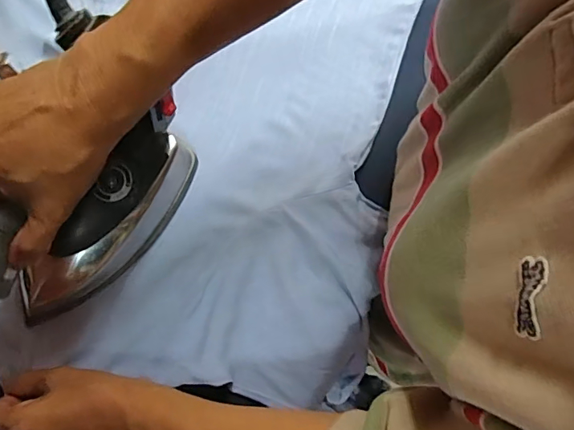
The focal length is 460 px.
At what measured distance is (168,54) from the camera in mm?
235

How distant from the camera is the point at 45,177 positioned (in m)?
0.237

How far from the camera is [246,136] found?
1.377 ft

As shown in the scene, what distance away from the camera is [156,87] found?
9.57 inches

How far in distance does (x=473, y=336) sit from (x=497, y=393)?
0.032 meters

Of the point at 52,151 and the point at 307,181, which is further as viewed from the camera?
the point at 307,181

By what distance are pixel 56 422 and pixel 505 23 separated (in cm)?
34.7

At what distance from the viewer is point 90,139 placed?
238 millimetres

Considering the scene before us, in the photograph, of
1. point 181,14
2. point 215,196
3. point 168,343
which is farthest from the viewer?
point 215,196

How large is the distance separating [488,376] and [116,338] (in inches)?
10.73

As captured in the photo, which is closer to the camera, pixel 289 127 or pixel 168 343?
pixel 168 343

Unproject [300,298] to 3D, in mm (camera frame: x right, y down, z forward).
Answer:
(10, 70, 380)

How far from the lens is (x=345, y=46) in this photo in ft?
1.522

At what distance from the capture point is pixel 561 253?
0.180 metres

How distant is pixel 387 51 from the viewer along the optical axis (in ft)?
1.506

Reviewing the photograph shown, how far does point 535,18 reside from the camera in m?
0.211

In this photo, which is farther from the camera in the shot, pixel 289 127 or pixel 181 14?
pixel 289 127

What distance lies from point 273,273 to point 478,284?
19.4 cm

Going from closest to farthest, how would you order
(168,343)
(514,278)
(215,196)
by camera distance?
(514,278) < (168,343) < (215,196)

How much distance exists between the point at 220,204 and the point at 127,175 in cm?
9.5

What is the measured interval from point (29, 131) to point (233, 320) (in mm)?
209

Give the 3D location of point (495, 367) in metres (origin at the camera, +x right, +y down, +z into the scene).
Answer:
(0.088, 0.065, 0.201)

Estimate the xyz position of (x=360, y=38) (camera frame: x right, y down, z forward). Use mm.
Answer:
(68, -170, 469)
